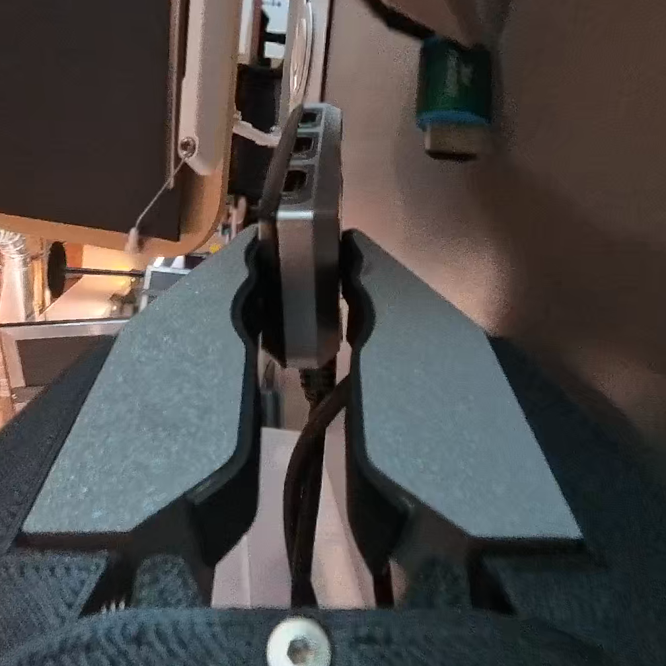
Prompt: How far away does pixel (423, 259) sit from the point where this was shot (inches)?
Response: Maybe 7.5 in.

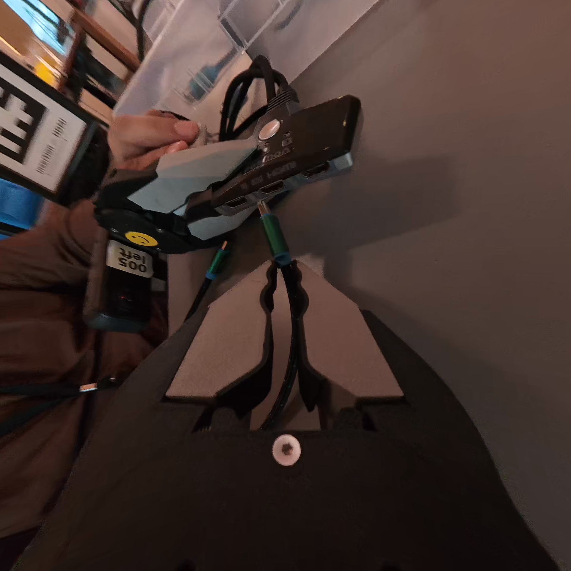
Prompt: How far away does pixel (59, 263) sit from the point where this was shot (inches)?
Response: Maybe 14.8 in.

